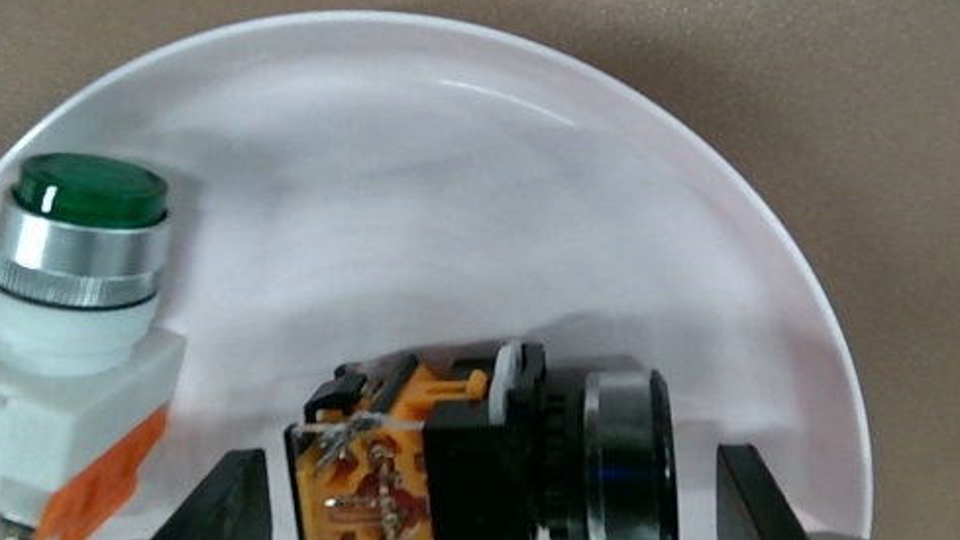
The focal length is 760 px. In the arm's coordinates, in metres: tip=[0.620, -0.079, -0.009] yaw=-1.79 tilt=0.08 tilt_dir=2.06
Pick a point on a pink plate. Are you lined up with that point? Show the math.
Pink plate: at (735, 220)
Going straight down, the gripper lands at: (492, 460)
Error right in the picture ≈ 0.047 m
Error up in the picture ≈ 0.055 m
Picture right, in the arm's axes = (cos(yaw), sin(yaw)) = (cos(-1.79), sin(-1.79)) = (-0.217, -0.976)
Picture up, in the arm's axes = (-sin(yaw), cos(yaw)) = (0.976, -0.217)
Move = error right · picture right + error up · picture up = 0.047 · (-0.217, -0.976) + 0.055 · (0.976, -0.217) = (0.043, -0.058) m
Goal = tip + move = (0.620, -0.079) + (0.043, -0.058) = (0.663, -0.137) m
Distance to move = √(0.043² + (-0.058)²) = 0.072 m
Lined up (within 0.02 m)? 0.072 ≥ 0.02, so no
